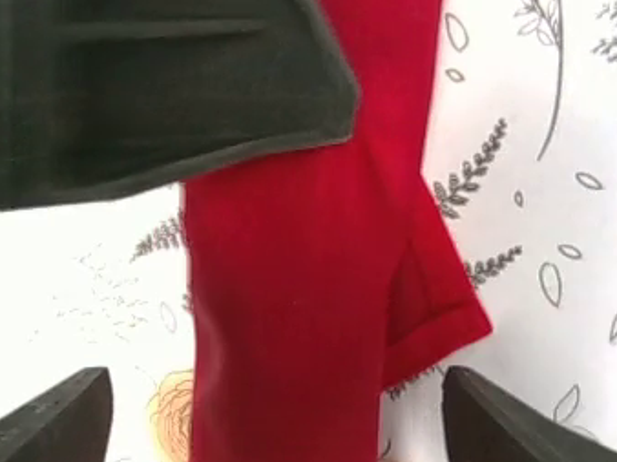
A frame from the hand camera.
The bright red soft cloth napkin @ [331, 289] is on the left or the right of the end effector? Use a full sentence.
Compared with the jaws, the bright red soft cloth napkin @ [331, 289] is off to the right.
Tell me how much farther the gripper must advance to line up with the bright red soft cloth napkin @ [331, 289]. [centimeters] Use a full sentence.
Looking down the gripper's axis, the fingertips are behind the bright red soft cloth napkin @ [331, 289] by 1.6 centimeters.
